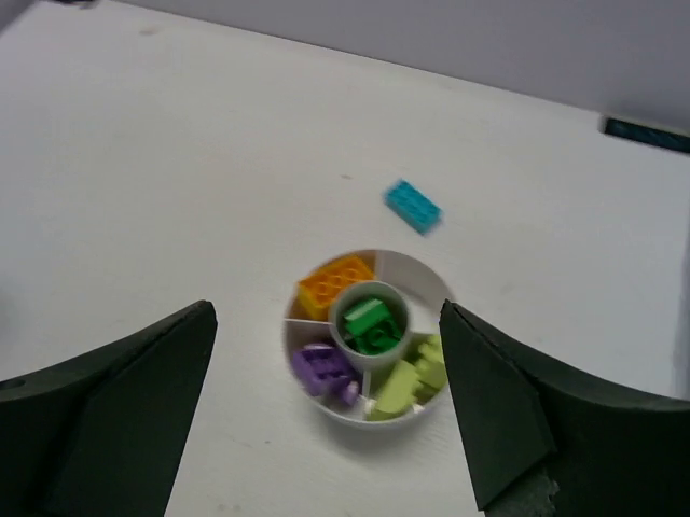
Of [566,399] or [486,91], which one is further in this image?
[486,91]

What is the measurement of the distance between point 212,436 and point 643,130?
24.10 inches

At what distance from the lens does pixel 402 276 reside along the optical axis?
40.3 cm

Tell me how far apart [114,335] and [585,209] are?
1.798 feet

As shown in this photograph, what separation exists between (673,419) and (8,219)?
700mm

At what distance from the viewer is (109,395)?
0.081 m

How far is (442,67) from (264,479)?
564mm

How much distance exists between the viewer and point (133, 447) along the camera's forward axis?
0.090m

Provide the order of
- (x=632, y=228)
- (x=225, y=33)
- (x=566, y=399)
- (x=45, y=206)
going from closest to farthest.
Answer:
(x=566, y=399)
(x=632, y=228)
(x=45, y=206)
(x=225, y=33)

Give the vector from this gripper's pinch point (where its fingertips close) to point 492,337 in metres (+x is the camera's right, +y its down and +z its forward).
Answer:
(0.045, 0.002, -0.040)

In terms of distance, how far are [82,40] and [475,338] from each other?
868 mm

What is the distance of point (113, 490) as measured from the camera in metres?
0.083

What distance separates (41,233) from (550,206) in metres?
0.628

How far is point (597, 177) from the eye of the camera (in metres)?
0.498

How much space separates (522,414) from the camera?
8.0 cm

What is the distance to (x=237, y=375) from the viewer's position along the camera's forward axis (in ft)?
1.409

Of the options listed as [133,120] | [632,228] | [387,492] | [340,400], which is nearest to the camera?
[340,400]

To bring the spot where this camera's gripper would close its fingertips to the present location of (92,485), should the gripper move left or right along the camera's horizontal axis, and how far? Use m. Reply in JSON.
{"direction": "left", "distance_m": 0.040}

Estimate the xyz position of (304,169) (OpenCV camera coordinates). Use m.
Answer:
(-0.052, -0.122, 0.541)

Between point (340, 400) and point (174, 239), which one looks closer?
point (340, 400)

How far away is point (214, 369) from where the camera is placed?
1.424 ft

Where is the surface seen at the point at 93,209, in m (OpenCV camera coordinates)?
(-0.327, -0.072, 0.543)

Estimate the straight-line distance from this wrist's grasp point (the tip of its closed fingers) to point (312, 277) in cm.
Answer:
20.7

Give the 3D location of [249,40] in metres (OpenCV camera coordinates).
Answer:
(-0.153, -0.358, 0.668)

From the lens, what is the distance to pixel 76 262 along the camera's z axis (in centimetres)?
50.9

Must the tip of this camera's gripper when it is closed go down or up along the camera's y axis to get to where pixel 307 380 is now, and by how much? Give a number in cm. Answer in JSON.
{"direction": "down", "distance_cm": 6.8}

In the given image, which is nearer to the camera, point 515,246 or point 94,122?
point 515,246
